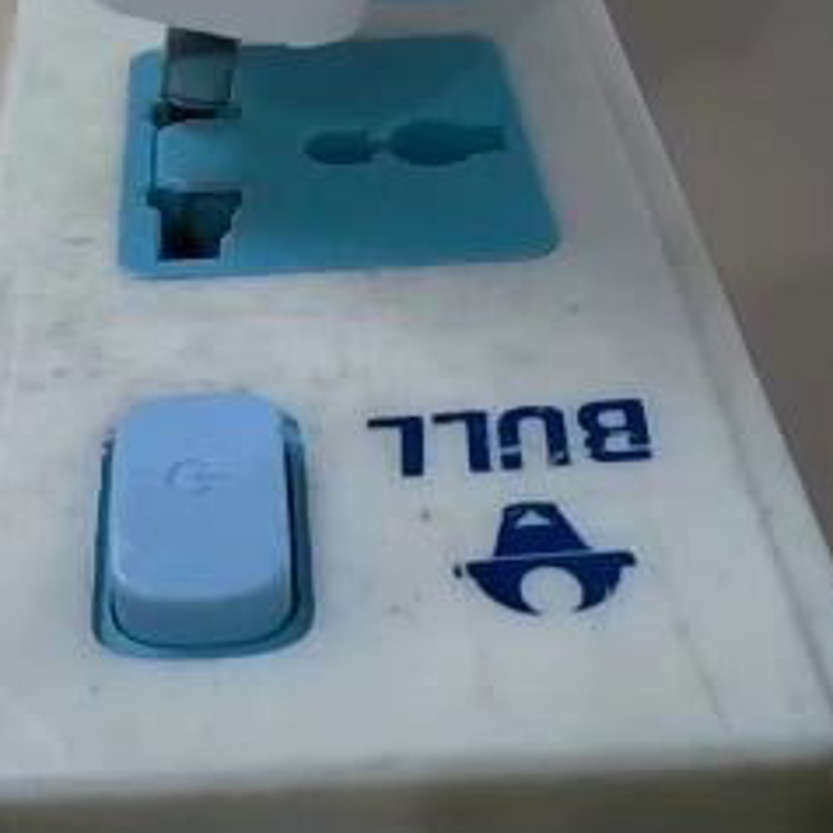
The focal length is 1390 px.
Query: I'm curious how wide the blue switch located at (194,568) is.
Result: 0.4 inches.
